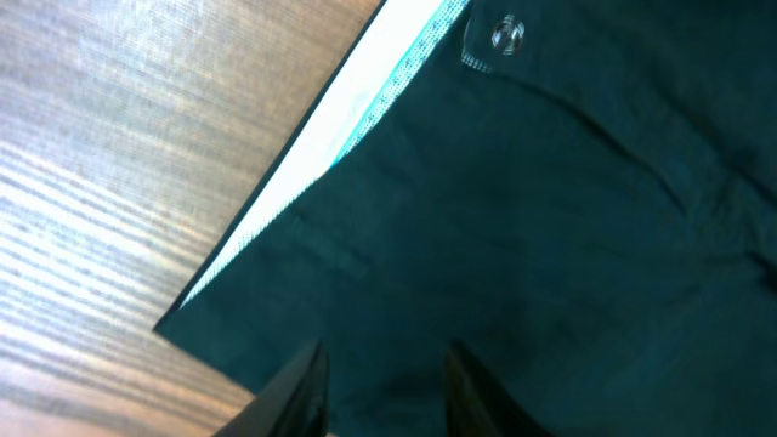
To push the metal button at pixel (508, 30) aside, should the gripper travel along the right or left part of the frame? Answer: right
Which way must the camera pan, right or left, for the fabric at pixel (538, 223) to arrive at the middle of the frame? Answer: right
